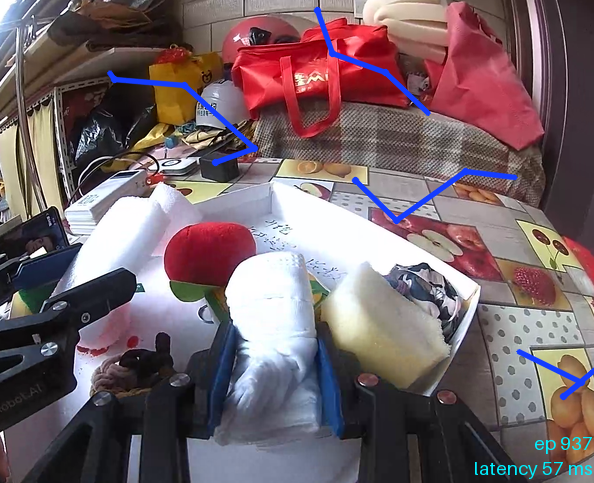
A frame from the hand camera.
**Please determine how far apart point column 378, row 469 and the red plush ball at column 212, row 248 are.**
The estimated distance from the red plush ball at column 212, row 248 to point column 378, row 469 is 15.0 centimeters.

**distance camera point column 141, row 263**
By my estimate, point column 141, row 263 is 13.1 centimeters from the camera.

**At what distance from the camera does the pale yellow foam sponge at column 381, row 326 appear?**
The pale yellow foam sponge at column 381, row 326 has a depth from the camera of 11.1 centimeters.

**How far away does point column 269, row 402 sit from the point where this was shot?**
The distance from the camera to point column 269, row 402 is 8.2 centimeters.

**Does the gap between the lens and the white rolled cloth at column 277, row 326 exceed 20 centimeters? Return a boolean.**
false

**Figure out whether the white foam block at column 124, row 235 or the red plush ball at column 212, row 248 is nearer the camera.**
Of the red plush ball at column 212, row 248 and the white foam block at column 124, row 235, the one in front from the camera's view is the white foam block.

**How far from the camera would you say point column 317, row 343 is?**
By my estimate, point column 317, row 343 is 10.3 centimeters from the camera.

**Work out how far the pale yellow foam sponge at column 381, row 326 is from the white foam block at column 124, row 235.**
As the crow flies, the pale yellow foam sponge at column 381, row 326 to the white foam block at column 124, row 235 is 14.2 centimeters.

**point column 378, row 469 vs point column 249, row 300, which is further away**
Of the two, point column 378, row 469 and point column 249, row 300, the farther is point column 249, row 300.

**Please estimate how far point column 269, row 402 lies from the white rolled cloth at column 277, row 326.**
Taking depth into account, point column 269, row 402 and the white rolled cloth at column 277, row 326 are 3.1 centimeters apart.

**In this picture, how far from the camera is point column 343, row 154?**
Point column 343, row 154 appears at a camera distance of 60.0 centimeters.

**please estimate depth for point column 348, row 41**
The z-distance from the camera to point column 348, row 41 is 46.6 centimeters.

